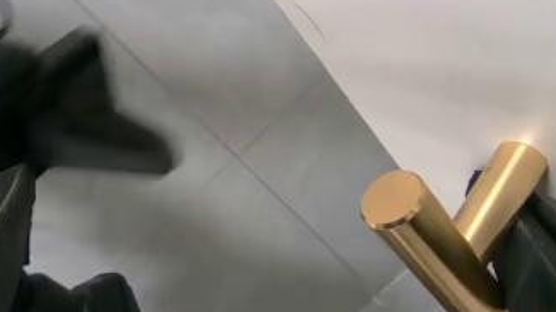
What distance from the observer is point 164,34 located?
51.9cm

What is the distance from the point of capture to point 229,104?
57.4 centimetres

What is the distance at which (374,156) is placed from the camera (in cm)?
65.7

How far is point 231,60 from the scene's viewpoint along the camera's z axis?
21.59 inches

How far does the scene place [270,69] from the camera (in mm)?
565

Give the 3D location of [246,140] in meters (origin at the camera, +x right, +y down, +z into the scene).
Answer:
(-0.035, -0.016, 0.603)

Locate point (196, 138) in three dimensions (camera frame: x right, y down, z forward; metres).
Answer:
(-0.086, -0.017, 0.587)

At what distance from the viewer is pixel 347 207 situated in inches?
27.33

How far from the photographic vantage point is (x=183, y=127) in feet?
1.886

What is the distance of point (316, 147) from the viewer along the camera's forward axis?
2.058 feet

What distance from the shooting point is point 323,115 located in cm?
60.8

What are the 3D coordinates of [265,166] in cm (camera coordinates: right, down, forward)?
(-1.6, 1.2, 62.9)

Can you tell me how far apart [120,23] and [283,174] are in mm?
246
